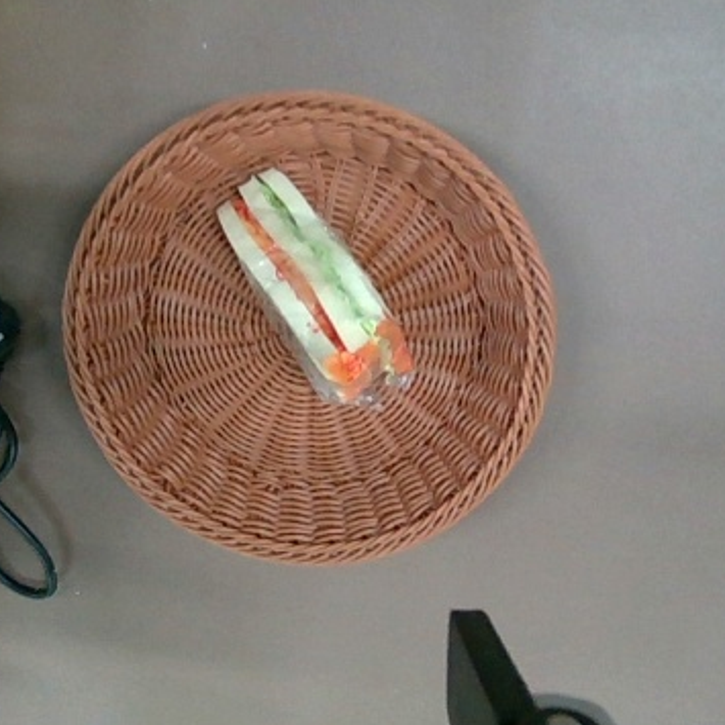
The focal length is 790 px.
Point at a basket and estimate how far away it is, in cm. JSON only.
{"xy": [166, 409], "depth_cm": 52.3}
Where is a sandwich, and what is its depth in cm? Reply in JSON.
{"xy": [313, 291], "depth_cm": 42.7}
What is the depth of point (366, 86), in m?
0.492
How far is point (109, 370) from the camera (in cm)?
49.8
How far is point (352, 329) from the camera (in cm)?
42.6
